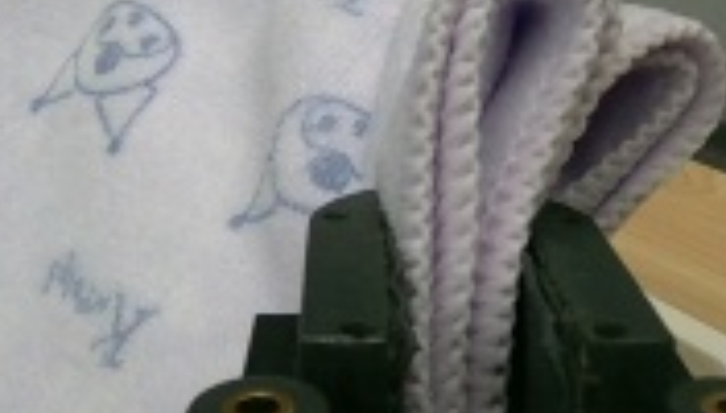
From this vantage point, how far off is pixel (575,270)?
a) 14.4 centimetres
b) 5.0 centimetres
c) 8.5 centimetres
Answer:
c
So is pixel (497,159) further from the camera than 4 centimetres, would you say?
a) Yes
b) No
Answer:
a
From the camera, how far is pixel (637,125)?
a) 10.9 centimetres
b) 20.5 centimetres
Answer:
a
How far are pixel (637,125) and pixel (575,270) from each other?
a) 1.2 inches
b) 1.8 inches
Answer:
a
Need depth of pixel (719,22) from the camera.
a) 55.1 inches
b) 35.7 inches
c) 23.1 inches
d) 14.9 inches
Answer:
a
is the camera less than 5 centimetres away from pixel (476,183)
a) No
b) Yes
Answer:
a
